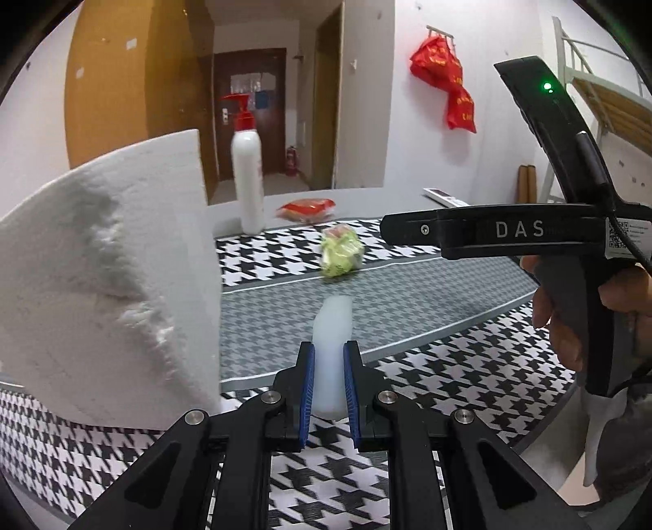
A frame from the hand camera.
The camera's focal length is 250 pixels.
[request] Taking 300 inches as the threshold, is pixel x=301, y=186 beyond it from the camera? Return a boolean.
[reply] False
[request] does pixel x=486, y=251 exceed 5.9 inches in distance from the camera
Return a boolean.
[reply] False
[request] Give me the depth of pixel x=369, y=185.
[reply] 58.7 inches.
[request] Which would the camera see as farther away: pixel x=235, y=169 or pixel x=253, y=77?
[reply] Pixel x=253, y=77.
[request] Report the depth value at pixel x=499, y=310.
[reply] 9.0 inches.
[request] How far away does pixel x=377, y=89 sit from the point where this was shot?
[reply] 43.3 inches.
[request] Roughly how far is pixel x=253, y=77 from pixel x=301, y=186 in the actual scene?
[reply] 74.0 inches.
